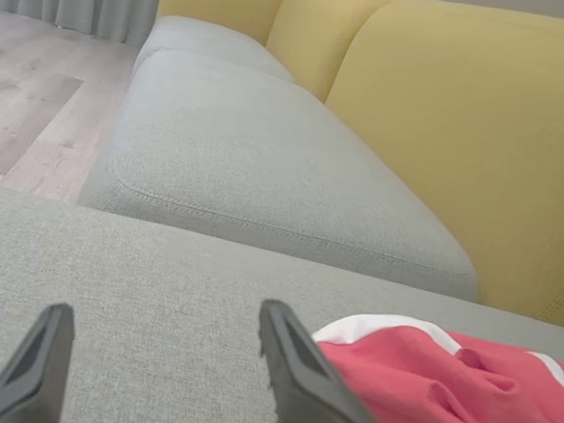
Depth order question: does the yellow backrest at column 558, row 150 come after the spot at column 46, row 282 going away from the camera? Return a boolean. true
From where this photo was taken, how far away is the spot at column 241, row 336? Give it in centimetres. 29.9 centimetres
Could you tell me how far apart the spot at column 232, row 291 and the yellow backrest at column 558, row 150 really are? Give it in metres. 0.581 metres
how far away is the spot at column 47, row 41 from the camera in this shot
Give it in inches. 106.6 inches
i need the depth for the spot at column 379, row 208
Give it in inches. 28.5 inches
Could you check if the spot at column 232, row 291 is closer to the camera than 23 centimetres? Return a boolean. false
